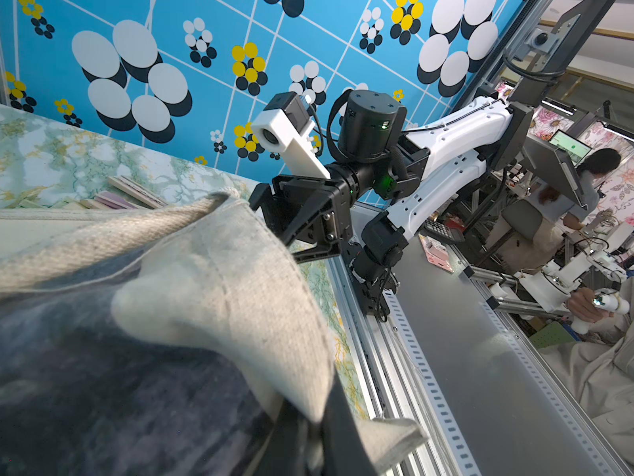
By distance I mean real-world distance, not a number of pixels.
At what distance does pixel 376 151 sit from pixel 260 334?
0.915 feet

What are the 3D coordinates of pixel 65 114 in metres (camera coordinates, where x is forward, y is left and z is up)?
(0.542, 0.543, 0.251)

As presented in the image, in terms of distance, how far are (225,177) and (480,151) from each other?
547 mm

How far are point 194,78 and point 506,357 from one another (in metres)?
0.938

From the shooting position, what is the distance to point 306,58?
580 millimetres

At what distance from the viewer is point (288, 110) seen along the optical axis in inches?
9.15

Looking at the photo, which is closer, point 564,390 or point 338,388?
point 338,388

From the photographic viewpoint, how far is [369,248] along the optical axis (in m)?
0.550

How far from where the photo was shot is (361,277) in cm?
58.7

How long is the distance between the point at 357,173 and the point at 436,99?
54.6 centimetres

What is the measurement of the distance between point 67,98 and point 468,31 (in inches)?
35.74

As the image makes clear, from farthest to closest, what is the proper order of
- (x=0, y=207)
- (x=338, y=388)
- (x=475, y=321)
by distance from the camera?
(x=475, y=321) > (x=0, y=207) > (x=338, y=388)

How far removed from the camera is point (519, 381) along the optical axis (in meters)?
0.626

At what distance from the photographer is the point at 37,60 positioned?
47.5cm

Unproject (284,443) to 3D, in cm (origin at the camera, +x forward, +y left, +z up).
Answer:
(6.2, 0.8, -4.3)

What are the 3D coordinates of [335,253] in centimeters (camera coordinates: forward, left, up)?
(27.8, -1.9, -1.4)

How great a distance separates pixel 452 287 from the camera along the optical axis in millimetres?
786

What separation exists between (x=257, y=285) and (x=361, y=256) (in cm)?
52.5

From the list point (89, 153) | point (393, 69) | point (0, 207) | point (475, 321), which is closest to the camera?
point (0, 207)

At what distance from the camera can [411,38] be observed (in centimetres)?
60.4

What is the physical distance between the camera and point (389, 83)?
0.659 metres

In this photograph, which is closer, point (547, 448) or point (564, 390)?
point (547, 448)

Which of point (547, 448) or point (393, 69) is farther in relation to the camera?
point (393, 69)
